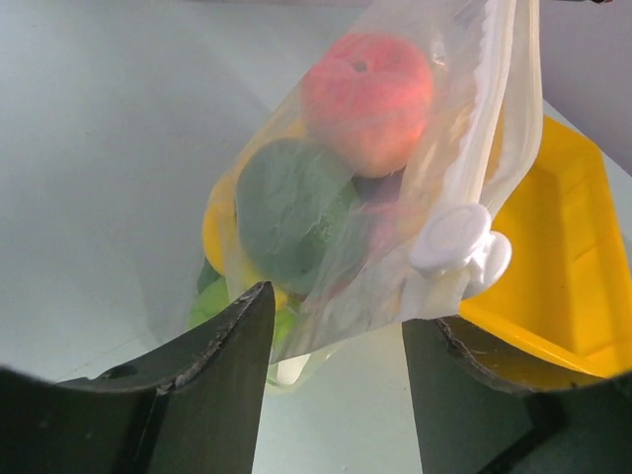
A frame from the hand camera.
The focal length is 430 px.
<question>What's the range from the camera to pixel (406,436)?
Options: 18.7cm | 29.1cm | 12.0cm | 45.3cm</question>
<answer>29.1cm</answer>
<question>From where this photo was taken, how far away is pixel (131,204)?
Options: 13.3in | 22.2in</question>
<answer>13.3in</answer>
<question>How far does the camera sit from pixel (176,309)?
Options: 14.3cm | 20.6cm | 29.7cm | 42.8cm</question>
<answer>29.7cm</answer>
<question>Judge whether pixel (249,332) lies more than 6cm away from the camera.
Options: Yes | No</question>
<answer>Yes</answer>
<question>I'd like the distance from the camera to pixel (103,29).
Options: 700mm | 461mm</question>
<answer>461mm</answer>
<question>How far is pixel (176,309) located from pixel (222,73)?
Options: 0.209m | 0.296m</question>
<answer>0.296m</answer>
